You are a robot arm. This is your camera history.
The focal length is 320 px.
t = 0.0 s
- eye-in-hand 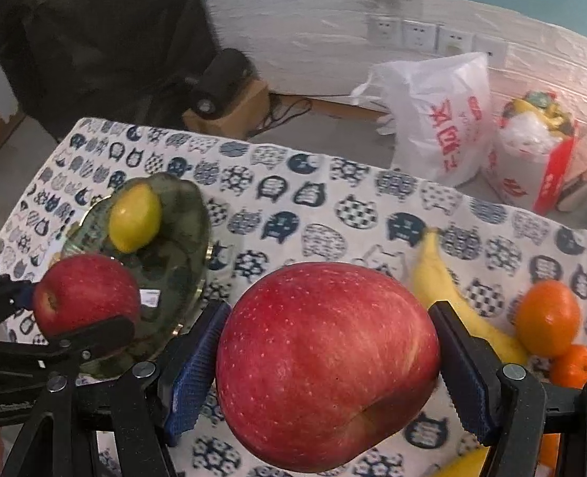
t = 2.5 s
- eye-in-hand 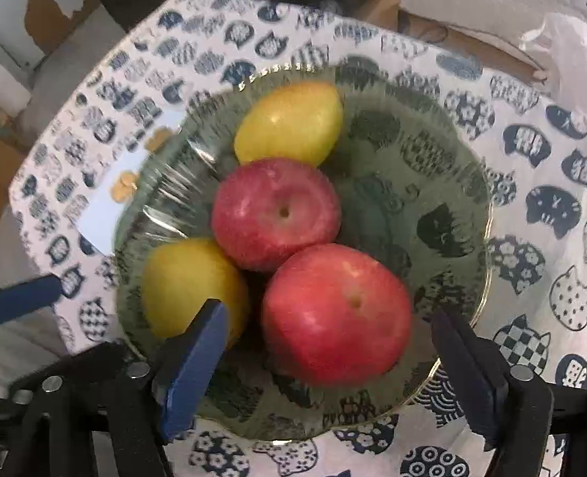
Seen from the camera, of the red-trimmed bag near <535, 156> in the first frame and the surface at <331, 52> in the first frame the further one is the surface at <331, 52> in the first frame.
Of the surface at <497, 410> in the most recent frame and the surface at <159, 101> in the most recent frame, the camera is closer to the surface at <497, 410> in the most recent frame.
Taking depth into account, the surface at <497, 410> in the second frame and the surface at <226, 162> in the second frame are 0.262 meters apart.
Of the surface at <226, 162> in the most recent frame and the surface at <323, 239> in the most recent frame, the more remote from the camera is the surface at <226, 162> in the most recent frame.
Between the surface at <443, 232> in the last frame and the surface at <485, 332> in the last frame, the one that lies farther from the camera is the surface at <443, 232> in the last frame.
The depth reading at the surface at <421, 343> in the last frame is 0.174 meters.
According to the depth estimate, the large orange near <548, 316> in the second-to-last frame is 0.196 meters from the camera.
